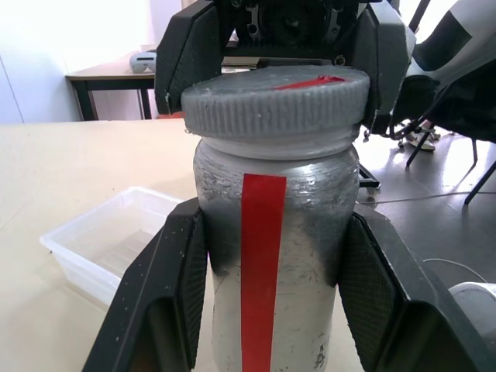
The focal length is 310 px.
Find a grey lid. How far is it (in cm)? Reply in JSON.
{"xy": [256, 104], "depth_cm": 6.1}
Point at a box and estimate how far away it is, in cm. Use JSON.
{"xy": [95, 246], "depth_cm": 27.6}
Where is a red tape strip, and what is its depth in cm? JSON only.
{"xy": [264, 191], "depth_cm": 6.9}
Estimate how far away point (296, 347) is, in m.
0.090
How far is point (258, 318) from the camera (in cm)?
8.6
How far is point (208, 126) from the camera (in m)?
0.068
